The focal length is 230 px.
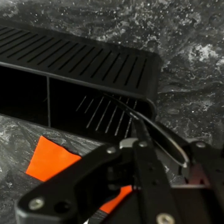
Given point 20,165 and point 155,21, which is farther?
point 20,165

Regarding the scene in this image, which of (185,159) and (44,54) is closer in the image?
(185,159)

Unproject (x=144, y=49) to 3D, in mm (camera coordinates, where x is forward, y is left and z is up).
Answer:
(273, -38, 75)

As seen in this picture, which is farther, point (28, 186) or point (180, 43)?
point (28, 186)

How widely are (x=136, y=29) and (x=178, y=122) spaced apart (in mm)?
139

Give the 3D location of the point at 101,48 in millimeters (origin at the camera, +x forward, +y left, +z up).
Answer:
(259, 12, 72)

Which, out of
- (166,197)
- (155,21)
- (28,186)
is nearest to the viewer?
(166,197)

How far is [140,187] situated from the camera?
0.290 feet

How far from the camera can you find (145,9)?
0.247m

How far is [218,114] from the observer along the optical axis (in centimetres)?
29.6

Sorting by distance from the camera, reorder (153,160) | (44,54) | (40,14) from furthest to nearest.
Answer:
(40,14) > (44,54) > (153,160)

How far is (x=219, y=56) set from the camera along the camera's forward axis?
25.5 centimetres

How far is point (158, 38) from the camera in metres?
0.260

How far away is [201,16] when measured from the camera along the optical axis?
0.775 feet

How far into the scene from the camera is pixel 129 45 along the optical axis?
0.275 metres

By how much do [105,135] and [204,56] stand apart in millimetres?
143

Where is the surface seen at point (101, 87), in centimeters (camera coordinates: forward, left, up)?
(18.9, 0.9, 2.0)

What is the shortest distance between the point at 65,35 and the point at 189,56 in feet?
0.492

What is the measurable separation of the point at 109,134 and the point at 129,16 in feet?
0.438

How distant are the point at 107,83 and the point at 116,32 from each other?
10.5 centimetres

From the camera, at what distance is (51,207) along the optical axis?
0.270 feet

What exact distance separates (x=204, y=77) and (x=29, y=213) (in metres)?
0.251

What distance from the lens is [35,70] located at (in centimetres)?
19.3
